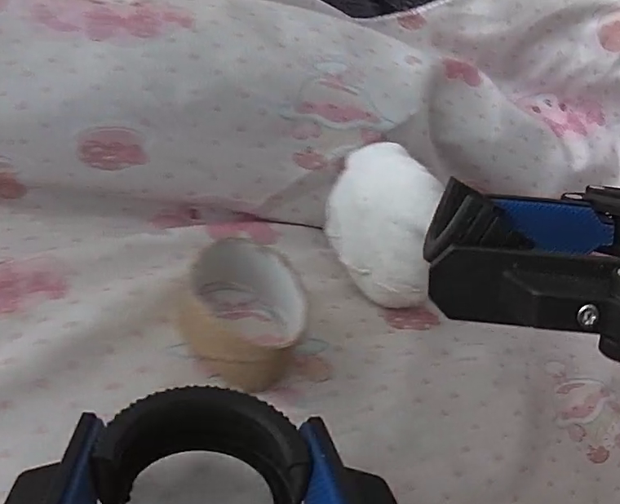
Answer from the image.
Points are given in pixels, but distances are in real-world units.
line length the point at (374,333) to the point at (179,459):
4.1 in
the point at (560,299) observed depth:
3.9 in
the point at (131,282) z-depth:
7.1 in
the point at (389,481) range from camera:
5.7 in
